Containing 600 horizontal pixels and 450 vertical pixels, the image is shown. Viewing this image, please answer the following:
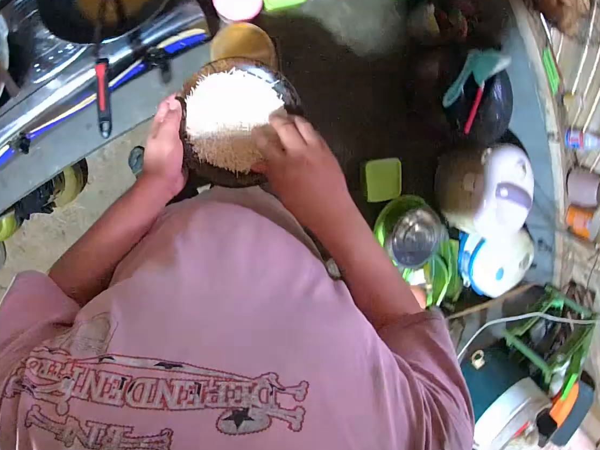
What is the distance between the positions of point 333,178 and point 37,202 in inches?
48.75

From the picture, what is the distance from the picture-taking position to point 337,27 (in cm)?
80.1

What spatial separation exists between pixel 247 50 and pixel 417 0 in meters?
0.61

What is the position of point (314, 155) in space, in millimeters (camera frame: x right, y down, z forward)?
(20, -87, 415)

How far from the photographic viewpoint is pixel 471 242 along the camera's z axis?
94.4cm

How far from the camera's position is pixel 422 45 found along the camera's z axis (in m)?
0.82

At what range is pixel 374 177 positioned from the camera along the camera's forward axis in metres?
0.85

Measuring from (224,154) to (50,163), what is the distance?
607 mm

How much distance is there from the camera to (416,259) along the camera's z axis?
949 mm

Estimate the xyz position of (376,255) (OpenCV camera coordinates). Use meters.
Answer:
(0.111, 0.044, 0.466)

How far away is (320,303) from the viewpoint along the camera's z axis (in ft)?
1.10

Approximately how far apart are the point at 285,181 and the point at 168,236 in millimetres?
162

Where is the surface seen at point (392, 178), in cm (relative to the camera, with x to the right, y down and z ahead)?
(25.2, -11.9, 86.5)

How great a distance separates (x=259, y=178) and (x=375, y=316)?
0.876ft

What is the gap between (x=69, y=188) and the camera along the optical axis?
1173mm

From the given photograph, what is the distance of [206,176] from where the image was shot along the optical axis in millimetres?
466

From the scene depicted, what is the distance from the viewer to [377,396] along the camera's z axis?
254 millimetres
